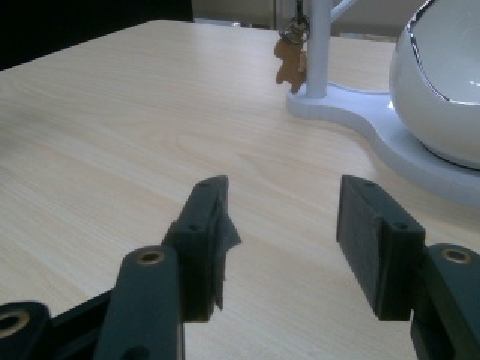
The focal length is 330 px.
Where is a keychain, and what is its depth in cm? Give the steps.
Pixel: (296, 33)
Edge pixels: (277, 44), (302, 46)
Size in the image = √((302 − 277)² + (46 − 44)²) = 25 px
Real size ≈ 2.3 cm
Distance = focal length × real size ÷ size in the image = 330 × 2.3 ÷ 25 = 30.4 cm
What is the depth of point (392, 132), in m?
0.254
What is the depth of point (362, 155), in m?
0.258
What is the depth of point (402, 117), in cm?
22.1
